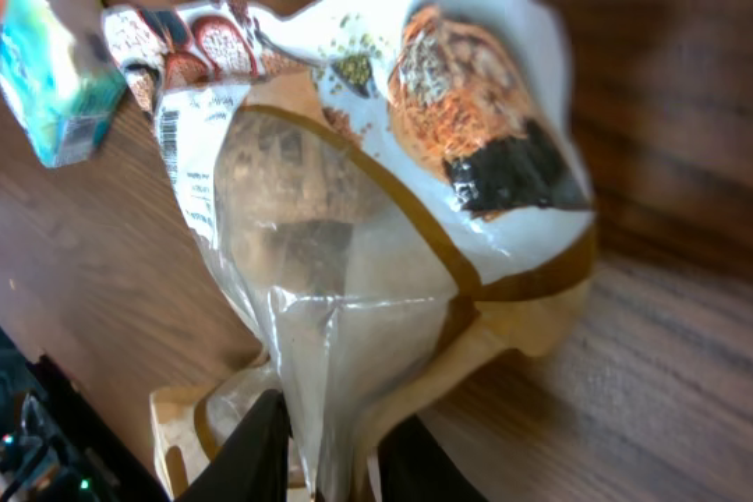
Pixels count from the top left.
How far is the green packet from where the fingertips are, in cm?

15.8

